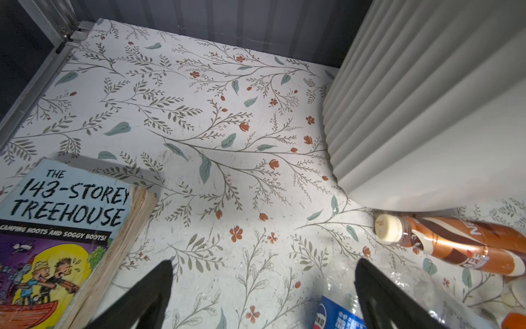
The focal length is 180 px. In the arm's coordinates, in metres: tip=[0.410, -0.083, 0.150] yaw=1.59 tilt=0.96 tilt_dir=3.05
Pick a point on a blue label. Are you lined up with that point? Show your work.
Blue label: at (333, 317)
Where the gripper would land if it went straight down: (242, 270)
Error right in the image ≈ 0.084 m
Error up in the image ≈ -0.037 m
Image right, in the arm's axes = (cos(yaw), sin(yaw)) = (cos(1.59), sin(1.59)) = (-0.019, 1.000)
Image up, in the arm's axes = (-sin(yaw), cos(yaw)) = (-1.000, -0.019)
Move = error right × image right + error up × image up = 0.084 × (-0.019, 1.000) + (-0.037) × (-1.000, -0.019) = (0.035, 0.085) m
Target = tip + move = (0.410, -0.083) + (0.035, 0.085) = (0.445, 0.002) m
Distance to move = √(0.035² + 0.085²) = 0.092 m
Lined up (within 0.02 m)? 0.092 ≥ 0.02, so no
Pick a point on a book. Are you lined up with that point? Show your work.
Book: at (74, 215)
Where the gripper would land if it went straight down: (242, 270)
Error right in the image ≈ -0.171 m
Error up in the image ≈ 0.046 m
Image right, in the arm's axes = (cos(yaw), sin(yaw)) = (cos(1.59), sin(1.59)) = (-0.019, 1.000)
Image up, in the arm's axes = (-sin(yaw), cos(yaw)) = (-1.000, -0.019)
Move = error right × image right + error up × image up = -0.171 × (-0.019, 1.000) + 0.046 × (-1.000, -0.019) = (-0.043, -0.172) m
Target = tip + move = (0.410, -0.083) + (-0.043, -0.172) = (0.367, -0.255) m
Distance to move = √((-0.043)² + (-0.172)²) = 0.177 m
Lined up (within 0.02 m)? 0.177 ≥ 0.02, so no
